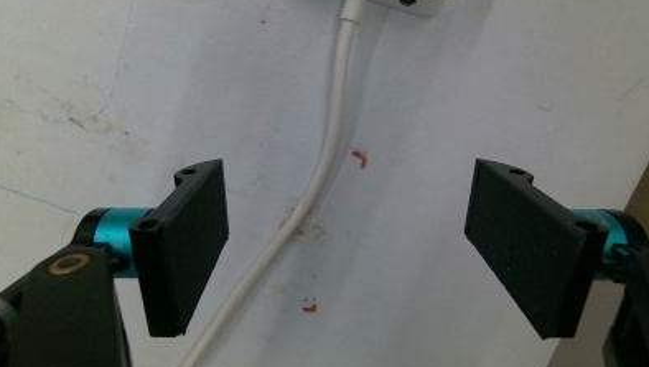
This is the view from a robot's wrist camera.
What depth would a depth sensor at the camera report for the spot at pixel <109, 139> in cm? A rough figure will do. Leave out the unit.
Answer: 21
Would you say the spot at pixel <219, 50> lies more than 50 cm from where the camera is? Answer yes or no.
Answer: No
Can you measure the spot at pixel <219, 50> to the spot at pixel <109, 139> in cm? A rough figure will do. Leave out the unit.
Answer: 9
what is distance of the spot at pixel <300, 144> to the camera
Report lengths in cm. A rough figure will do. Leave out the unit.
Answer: 20
